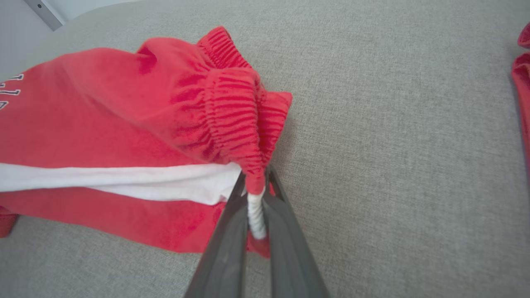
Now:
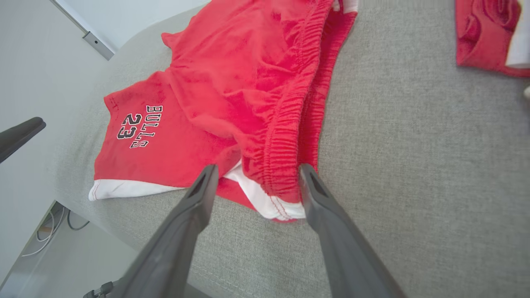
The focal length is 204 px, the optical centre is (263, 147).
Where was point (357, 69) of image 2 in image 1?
[390, 201]
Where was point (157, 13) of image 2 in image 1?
out of view
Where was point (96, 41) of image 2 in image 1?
[39, 5]
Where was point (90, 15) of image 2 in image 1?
out of view
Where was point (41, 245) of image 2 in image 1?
out of view
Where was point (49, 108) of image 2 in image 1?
out of view
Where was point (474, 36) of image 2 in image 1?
out of view
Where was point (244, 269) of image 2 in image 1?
out of view
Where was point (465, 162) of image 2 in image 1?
out of view
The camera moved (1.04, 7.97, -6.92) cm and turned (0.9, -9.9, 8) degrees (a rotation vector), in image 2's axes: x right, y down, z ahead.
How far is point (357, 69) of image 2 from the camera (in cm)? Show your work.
In image 1: (390, 201)
Lens distortion: small
With the camera's turn undone = (390, 201) rotated by (-0.9, 9.9, -8) degrees = (454, 189)
Disparity in y = 189 - 69 = 120 px
Pixels from centre = 189 - 147 = 42 px
Depth = (focal length · move down - pixels from centre · move ahead) / disparity = (204 · 7.97 - 42 · (-6.92)) / 120 = (1625.88 - (-290.64)) / 120 = 1916.52 / 120 = 16.0 cm
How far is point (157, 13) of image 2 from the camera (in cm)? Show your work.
In image 1: out of view, so can't triangulate
Depth ≈ 69.8 cm
